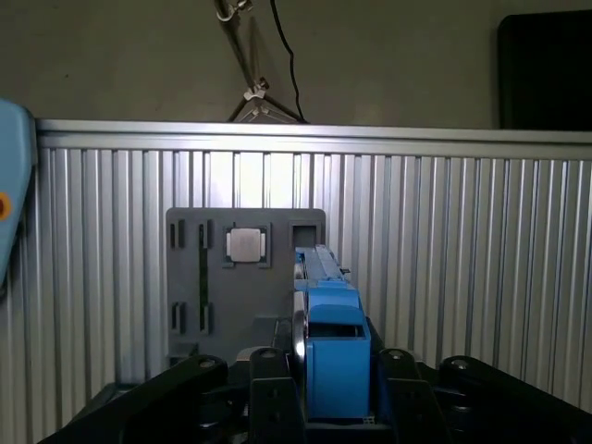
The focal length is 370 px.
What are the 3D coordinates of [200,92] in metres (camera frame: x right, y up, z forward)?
(-0.337, 0.466, 1.270)

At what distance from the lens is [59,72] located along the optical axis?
1265 mm

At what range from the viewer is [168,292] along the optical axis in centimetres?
47.8

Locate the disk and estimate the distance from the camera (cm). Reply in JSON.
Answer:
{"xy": [299, 335], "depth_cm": 12.9}

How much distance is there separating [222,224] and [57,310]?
0.844ft

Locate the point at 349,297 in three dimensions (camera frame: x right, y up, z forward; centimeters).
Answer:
(1.9, -2.6, 13.5)

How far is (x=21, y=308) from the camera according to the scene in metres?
0.483

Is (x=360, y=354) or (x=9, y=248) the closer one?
(x=360, y=354)

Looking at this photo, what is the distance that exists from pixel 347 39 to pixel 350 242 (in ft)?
3.271

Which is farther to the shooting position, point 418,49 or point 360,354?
point 418,49

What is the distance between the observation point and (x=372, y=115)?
48.86 inches

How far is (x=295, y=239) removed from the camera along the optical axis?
0.474m

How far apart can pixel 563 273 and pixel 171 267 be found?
0.529 m

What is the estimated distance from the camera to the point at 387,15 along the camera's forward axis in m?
1.229

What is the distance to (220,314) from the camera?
48.0 centimetres

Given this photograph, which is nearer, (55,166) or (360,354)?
(360,354)

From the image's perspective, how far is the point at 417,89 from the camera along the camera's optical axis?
123.7 cm

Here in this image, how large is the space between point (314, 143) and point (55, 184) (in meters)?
0.343
